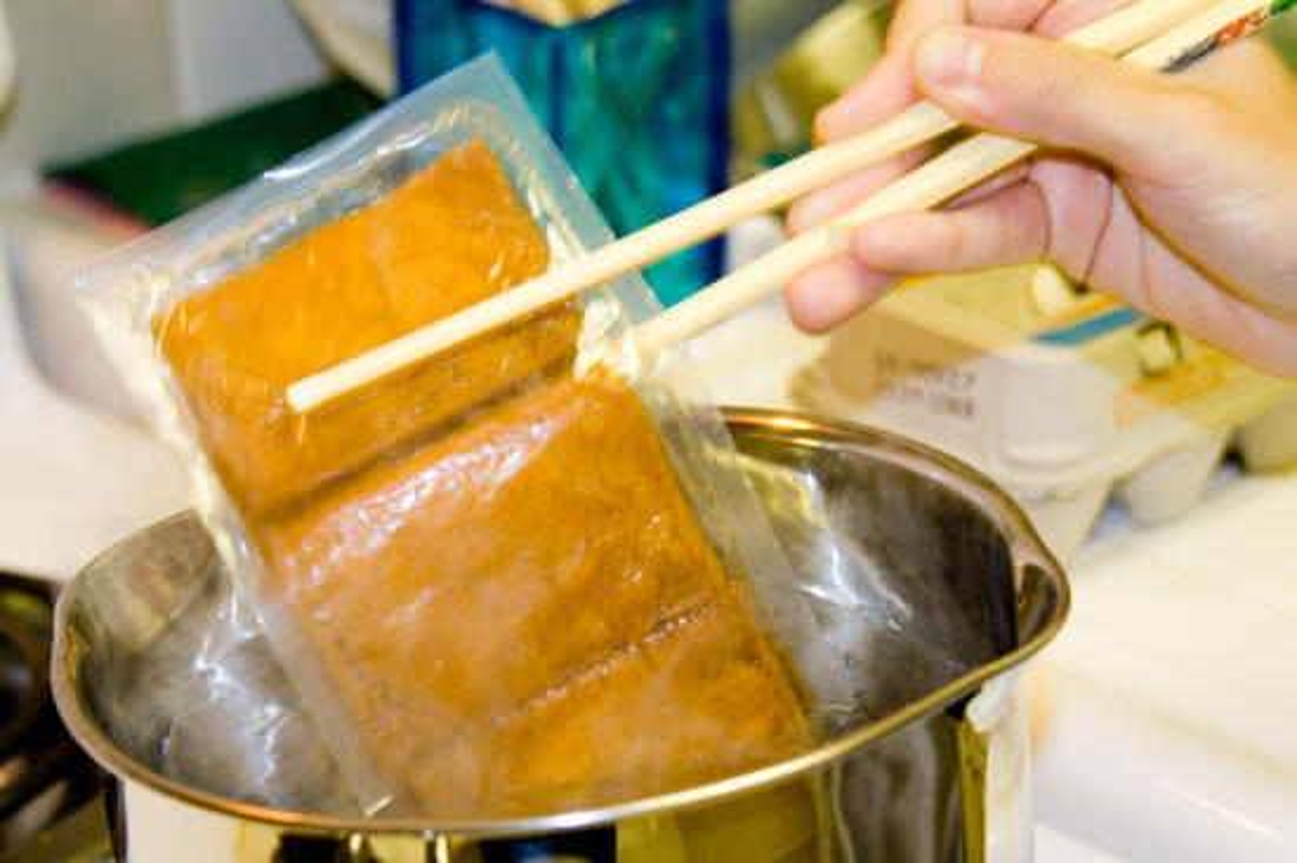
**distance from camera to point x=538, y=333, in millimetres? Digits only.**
494

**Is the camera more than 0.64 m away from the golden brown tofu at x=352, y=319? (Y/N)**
N.

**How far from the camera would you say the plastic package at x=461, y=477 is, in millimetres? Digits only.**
473

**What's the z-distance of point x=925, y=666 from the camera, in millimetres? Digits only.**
512

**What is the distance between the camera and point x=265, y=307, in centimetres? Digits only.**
47.6

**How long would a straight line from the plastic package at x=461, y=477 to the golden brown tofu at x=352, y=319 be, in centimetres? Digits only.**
4.3

